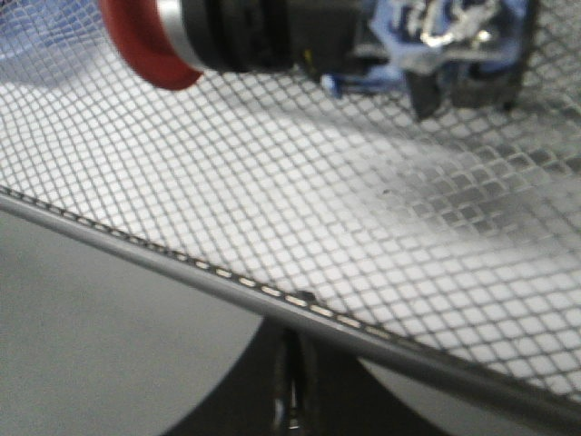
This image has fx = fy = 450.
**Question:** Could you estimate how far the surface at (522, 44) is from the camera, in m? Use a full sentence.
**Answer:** The surface at (522, 44) sits 0.091 m from the camera.

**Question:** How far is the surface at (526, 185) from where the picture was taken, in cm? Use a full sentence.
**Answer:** The depth of the surface at (526, 185) is 16.7 cm.

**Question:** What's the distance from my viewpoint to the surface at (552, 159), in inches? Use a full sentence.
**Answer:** From the lens, the surface at (552, 159) is about 6.5 in away.

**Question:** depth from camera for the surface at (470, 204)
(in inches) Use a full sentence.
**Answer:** The distance between the lens and the surface at (470, 204) is 6.8 in.

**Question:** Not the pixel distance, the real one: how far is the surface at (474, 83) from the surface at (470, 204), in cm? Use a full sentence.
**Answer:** The distance of the surface at (474, 83) from the surface at (470, 204) is about 8.4 cm.

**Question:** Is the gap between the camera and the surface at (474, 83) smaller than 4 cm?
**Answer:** No

